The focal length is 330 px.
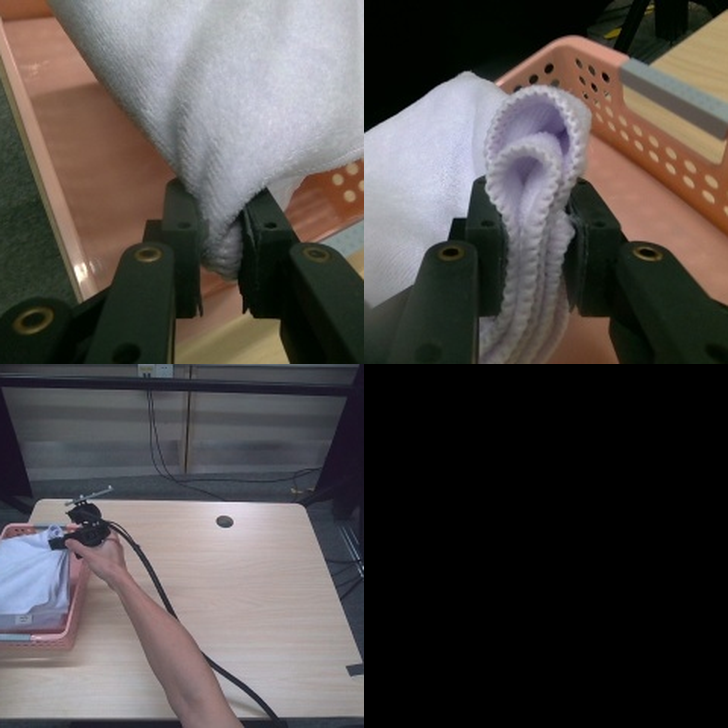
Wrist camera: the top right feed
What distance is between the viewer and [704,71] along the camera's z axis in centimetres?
30.9

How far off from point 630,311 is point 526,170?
1.70 inches

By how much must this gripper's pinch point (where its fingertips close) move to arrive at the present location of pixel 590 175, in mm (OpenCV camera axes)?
(42, -12, 165)

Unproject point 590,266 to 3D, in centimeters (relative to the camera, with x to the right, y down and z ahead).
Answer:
(1.0, 1.9, 7.8)

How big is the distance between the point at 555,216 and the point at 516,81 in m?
0.192

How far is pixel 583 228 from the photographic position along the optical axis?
80 mm

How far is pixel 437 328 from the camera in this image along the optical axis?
1.92 inches

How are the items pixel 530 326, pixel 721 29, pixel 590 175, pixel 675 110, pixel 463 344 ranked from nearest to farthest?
pixel 463 344
pixel 530 326
pixel 675 110
pixel 590 175
pixel 721 29

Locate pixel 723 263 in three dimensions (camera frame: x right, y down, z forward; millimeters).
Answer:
(104, 48, 211)

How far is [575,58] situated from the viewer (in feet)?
0.839

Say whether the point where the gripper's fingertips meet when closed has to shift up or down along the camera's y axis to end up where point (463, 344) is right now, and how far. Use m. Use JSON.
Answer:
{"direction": "down", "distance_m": 0.017}

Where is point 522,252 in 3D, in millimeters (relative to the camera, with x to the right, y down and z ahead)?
(-6, 18, 85)

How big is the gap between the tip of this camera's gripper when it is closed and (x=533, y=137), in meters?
0.028

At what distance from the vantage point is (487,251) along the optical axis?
76mm

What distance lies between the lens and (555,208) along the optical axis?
0.285 feet

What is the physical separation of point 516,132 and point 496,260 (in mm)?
36

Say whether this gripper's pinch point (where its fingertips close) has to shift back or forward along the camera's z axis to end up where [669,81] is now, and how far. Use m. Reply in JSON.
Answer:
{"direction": "forward", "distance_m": 0.087}

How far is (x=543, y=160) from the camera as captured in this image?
3.41 inches

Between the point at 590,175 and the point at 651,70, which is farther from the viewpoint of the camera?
the point at 590,175

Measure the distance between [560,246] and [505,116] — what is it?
3.8 cm

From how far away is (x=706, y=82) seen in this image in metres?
0.301

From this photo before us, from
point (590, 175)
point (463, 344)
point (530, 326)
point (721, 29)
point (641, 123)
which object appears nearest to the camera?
point (463, 344)

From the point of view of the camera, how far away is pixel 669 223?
23.5cm

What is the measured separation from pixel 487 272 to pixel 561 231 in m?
0.022

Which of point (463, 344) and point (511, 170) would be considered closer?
point (463, 344)

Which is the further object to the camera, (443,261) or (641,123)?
(641,123)
